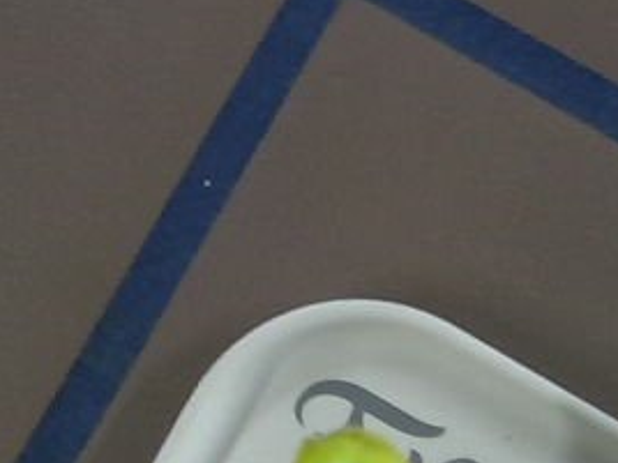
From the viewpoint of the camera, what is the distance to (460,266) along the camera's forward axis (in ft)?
0.682

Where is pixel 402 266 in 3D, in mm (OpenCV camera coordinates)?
(18, 7, 208)

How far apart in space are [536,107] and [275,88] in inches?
2.00

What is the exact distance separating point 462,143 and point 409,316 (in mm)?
37

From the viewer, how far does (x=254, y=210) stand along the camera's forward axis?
0.682 feet

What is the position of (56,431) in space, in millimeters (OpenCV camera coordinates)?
(-48, 38, 201)

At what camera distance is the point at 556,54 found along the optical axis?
0.214 m

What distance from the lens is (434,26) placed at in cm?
21.3

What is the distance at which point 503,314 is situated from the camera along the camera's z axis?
0.680 ft

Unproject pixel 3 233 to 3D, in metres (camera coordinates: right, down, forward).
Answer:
(-0.059, 0.000, 0.205)

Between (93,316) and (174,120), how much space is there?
0.135 ft

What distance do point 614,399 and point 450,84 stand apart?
0.224 feet

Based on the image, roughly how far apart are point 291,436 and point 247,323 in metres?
0.023

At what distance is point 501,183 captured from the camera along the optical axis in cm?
21.0

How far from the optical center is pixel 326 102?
211mm

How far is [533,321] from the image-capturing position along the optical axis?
20.7 cm

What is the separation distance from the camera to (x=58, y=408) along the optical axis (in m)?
0.202

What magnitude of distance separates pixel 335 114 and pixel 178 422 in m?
0.067
